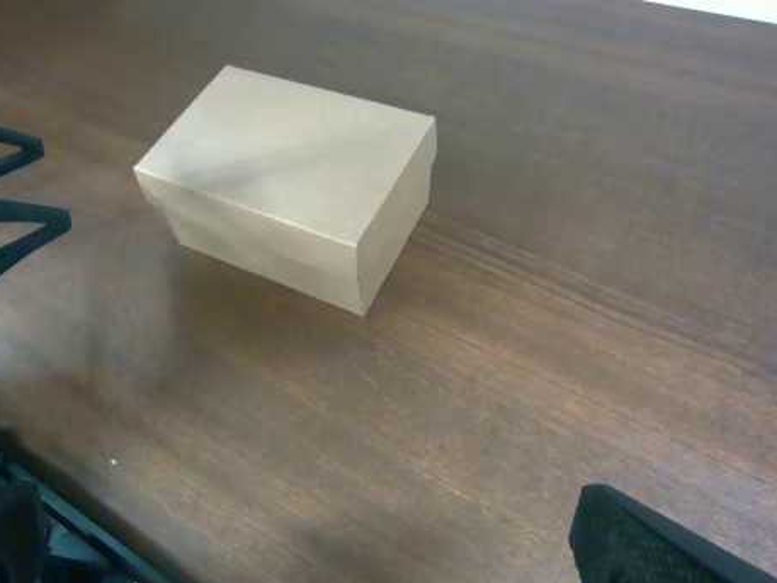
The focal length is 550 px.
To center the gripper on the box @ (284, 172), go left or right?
left

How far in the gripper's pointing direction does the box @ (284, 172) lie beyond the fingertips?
33.8 centimetres

